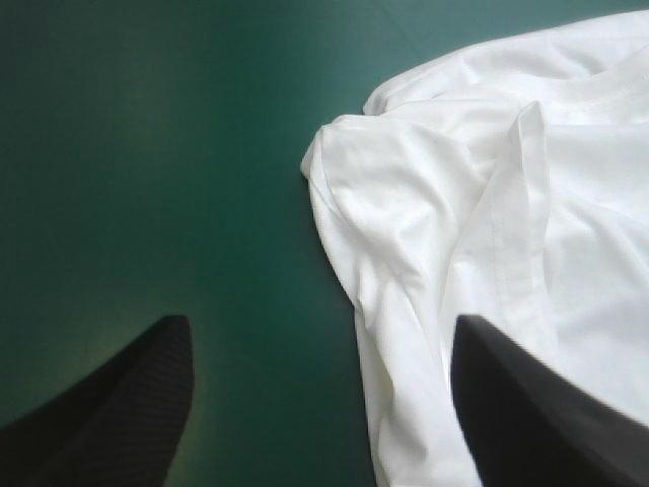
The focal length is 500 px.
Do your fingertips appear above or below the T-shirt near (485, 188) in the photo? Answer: below
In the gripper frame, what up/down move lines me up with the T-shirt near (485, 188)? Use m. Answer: 0.029 m down
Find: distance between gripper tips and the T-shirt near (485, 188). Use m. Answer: approx. 0.249 m
